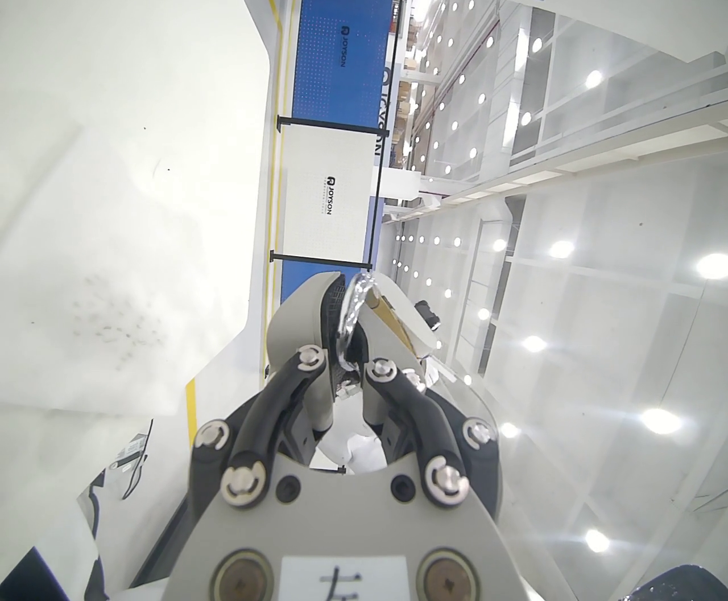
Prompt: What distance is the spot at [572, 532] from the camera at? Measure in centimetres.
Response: The camera is 566 centimetres from the spot at [572, 532].

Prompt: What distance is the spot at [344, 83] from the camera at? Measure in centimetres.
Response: The camera is 263 centimetres from the spot at [344, 83].

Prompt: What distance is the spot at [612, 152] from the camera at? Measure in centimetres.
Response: The camera is 514 centimetres from the spot at [612, 152].

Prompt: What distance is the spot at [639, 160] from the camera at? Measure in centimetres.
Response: The camera is 536 centimetres from the spot at [639, 160].

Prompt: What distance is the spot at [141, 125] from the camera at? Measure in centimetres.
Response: The camera is 25 centimetres from the spot at [141, 125].

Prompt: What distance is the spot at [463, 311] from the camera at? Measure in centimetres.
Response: The camera is 983 centimetres from the spot at [463, 311].

